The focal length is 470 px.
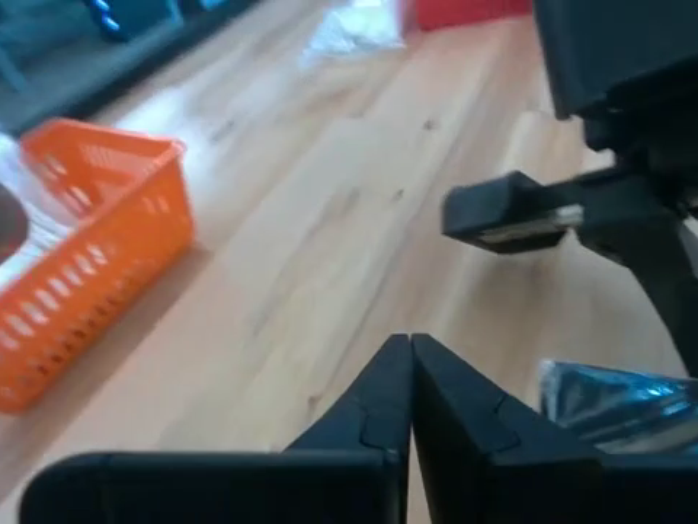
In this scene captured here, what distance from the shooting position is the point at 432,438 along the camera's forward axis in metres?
0.078

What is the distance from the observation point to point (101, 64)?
3097 millimetres

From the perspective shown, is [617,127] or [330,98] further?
[330,98]

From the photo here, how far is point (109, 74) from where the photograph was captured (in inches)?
18.01

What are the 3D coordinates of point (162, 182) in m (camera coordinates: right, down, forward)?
(-0.093, -0.040, 0.241)

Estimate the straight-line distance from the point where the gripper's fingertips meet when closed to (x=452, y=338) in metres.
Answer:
0.099

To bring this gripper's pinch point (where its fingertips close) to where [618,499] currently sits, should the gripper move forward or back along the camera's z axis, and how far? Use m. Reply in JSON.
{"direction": "back", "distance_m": 0.075}

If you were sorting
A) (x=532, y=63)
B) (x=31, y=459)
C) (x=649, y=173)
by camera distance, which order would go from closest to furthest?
(x=649, y=173) < (x=31, y=459) < (x=532, y=63)

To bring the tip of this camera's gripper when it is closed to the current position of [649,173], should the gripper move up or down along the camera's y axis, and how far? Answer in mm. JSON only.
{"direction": "up", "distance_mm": 48}

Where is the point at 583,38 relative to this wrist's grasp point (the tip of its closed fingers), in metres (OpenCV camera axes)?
(0.042, -0.075, 0.004)

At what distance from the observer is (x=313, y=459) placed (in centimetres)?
3.4

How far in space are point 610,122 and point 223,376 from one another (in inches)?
7.07

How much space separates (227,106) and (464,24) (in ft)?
0.754

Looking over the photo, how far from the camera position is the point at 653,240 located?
0.452 feet

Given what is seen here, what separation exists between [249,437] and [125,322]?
0.331 feet

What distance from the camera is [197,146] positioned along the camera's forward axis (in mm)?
361

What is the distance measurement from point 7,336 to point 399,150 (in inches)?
9.04

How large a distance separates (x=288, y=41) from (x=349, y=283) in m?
0.341

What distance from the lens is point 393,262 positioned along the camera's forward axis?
240 mm

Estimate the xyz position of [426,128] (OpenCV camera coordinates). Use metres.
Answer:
(0.054, -0.091, 0.321)

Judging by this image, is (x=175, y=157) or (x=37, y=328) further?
(x=175, y=157)

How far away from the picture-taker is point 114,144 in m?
0.276

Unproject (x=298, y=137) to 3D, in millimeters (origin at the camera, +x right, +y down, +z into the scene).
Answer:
(-36, -90, 343)

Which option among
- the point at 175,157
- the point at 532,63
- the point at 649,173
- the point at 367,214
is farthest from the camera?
the point at 532,63

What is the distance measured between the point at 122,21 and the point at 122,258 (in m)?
3.658

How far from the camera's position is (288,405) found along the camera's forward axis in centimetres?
19.5

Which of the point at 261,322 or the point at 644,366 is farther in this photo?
the point at 261,322
